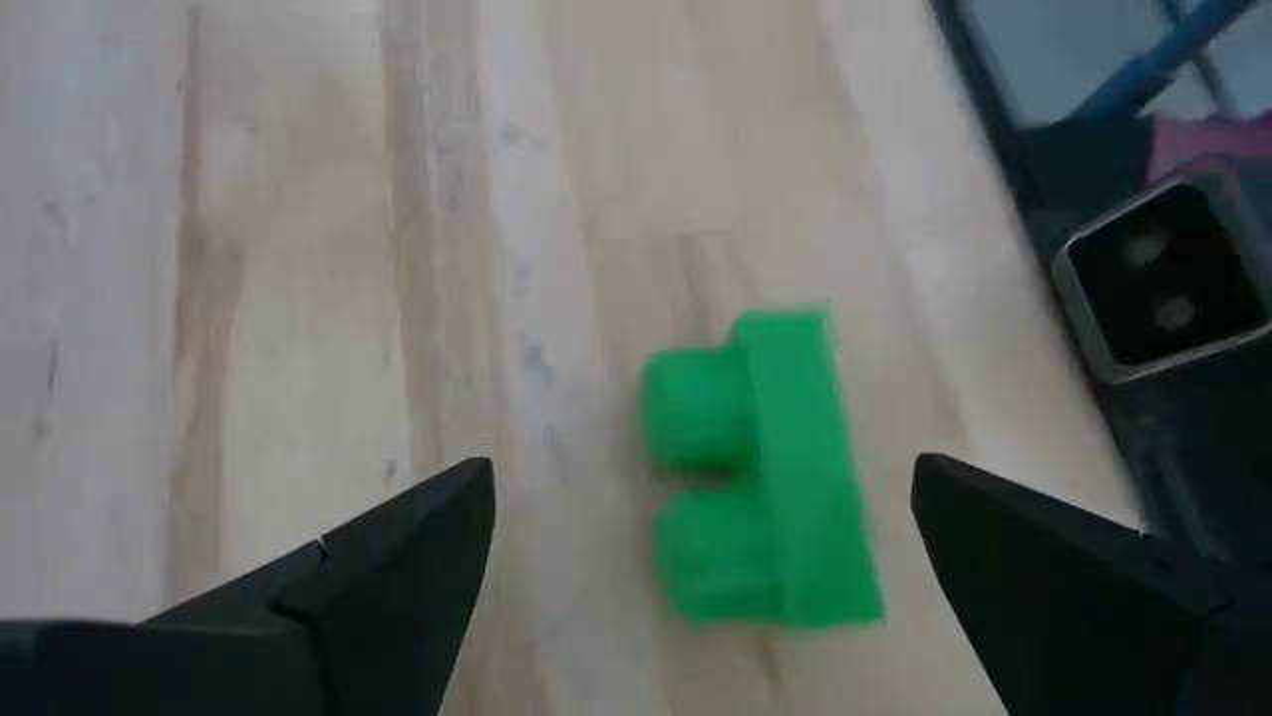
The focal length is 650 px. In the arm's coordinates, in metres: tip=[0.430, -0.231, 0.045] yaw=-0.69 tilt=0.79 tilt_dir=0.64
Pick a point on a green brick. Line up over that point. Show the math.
Green brick: at (766, 474)
Where the gripper would land: (670, 499)
Error right in the image ≈ 0.017 m
Error up in the image ≈ 0.003 m
Image right, in the arm's axes = (cos(yaw), sin(yaw)) = (cos(-0.69), sin(-0.69)) = (0.771, -0.637)
Image up, in the arm's axes = (-sin(yaw), cos(yaw)) = (0.637, 0.771)
Move = error right · image right + error up · image up = 0.017 · (0.771, -0.637) + 0.003 · (0.637, 0.771) = (0.015, -0.009) m
New position = tip + move = (0.430, -0.231) + (0.015, -0.009) = (0.445, -0.240) m
Length of the move = √(0.015² + (-0.009)²) = 0.017 m
Lined up to begin with (within 0.02 m)? 0.017 < 0.02, so yes
